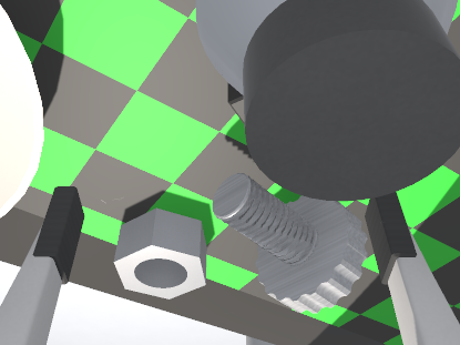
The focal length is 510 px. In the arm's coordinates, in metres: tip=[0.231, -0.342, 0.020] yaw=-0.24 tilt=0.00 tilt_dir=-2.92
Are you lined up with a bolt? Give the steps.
Bolt: at (297, 243)
Where the gripper would land: (225, 49)
Gap right in the image: about 0.028 m
Gap up in the image: about -0.068 m
Image right, in the arm's axes = (cos(yaw), sin(yaw)) = (cos(-0.24), sin(-0.24)) = (0.971, -0.238)
Image up, in the arm's axes = (-sin(yaw), cos(yaw)) = (0.238, 0.971)
Move = gap right * image right + gap up * image up = 0.028 * (0.971, -0.238) + (-0.068) * (0.238, 0.971) = (0.011, -0.073) m
Goal = tip + move = (0.231, -0.342) + (0.011, -0.073) = (0.242, -0.415) m
Distance to move = sqrt(0.011^2 + (-0.073)^2) = 0.074 m
Lined up (within 0.02 m)? 0.074 >= 0.02, so no
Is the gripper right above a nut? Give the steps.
Nut: at (166, 243)
Where the gripper would land: (225, 49)
Gap right in the image: about -0.026 m
Gap up in the image: about -0.088 m
Image right, in the arm's axes = (cos(yaw), sin(yaw)) = (cos(-0.24), sin(-0.24)) = (0.971, -0.238)
Image up, in the arm's axes = (-sin(yaw), cos(yaw)) = (0.238, 0.971)
Move = gap right * image right + gap up * image up = -0.026 * (0.971, -0.238) + (-0.088) * (0.238, 0.971) = (-0.046, -0.079) m
Goal = tip + move = (0.231, -0.342) + (-0.046, -0.079) = (0.185, -0.421) m
Distance to move = sqrt((-0.046)^2 + (-0.079)^2) = 0.091 m
Lined up (within 0.02 m)? 0.091 >= 0.02, so no
